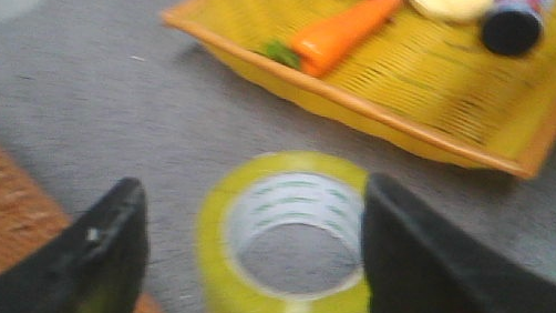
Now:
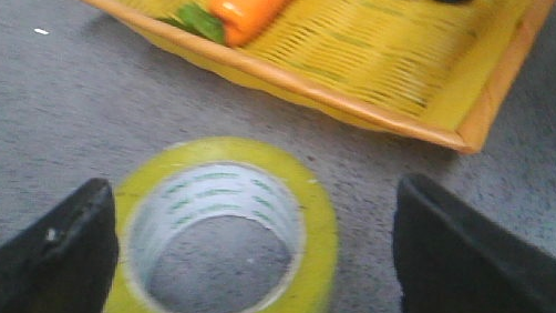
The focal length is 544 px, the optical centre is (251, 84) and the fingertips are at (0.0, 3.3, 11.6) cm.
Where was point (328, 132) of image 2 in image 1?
[391, 161]
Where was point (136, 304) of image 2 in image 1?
[234, 277]
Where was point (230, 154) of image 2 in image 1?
[312, 166]
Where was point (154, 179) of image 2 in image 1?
[246, 180]
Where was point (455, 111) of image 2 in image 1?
[513, 144]
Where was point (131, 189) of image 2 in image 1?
[227, 186]
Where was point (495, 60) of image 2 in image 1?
[550, 106]
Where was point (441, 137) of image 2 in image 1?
[499, 162]
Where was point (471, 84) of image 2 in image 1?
[526, 126]
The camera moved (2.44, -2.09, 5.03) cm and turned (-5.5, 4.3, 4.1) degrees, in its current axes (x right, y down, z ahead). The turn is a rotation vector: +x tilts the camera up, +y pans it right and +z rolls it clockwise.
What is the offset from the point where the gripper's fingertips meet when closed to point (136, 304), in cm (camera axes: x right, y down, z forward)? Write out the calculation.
Same point in image 1: (234, 277)
Lens distortion: small
Without the rotation = (234, 277) rotated by (5.5, -4.3, -4.1) degrees = (206, 223)
Parallax in y = 223 - 304 = -81 px
Pixels from centre = 223 - 84 = 139 px
Depth = (focal length · move down - pixels from centre · move ahead) / parallax = (544 · (-2.09) - 139 · 5.03) / (-81) = (-1136.96 - 699.17) / (-81) = -1836.13 / (-81) = 22.7 cm
Right of the camera = (x - centre x) · depth / focal length = (136 - 251) · 22.7 / 544 = -4.8 cm
Down from the camera = (y - centre y) · depth / focal length = (304 - 84) · 22.7 / 544 = 9.2 cm
From the fingertips = (right, down, depth) - fingertips = (-4.8, 9.2, 22.7) - (0.0, 3.3, 11.6) = (-4.8, 5.9, 11.1) cm
Between the fingers? no
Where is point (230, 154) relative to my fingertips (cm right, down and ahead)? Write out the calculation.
Same point in image 1: (312, 166)
Lens distortion: small
Without the rotation = (312, 166) rotated by (5.5, -4.3, -4.1) degrees = (274, 110)
Parallax in x = 274 - 230 = 44 px
Pixels from centre = 274 - 251 = 23 px
Depth = (focal length · move right - pixels from centre · move ahead) / parallax = (544 · 2.44 - 23 · 5.03) / 44 = (1327.36 - 115.69) / 44 = 1211.67 / 44 = 27.5 cm
Right of the camera = (x - centre x) · depth / focal length = (230 - 251) · 27.5 / 544 = -1.1 cm
Down from the camera = (y - centre y) · depth / focal length = (154 - 84) · 27.5 / 544 = 3.5 cm
From the fingertips = (right, down, depth) - fingertips = (-1.1, 3.5, 27.5) - (0.0, 3.3, 11.6) = (-1.1, 0.2, 15.9) cm
Between the fingers? no
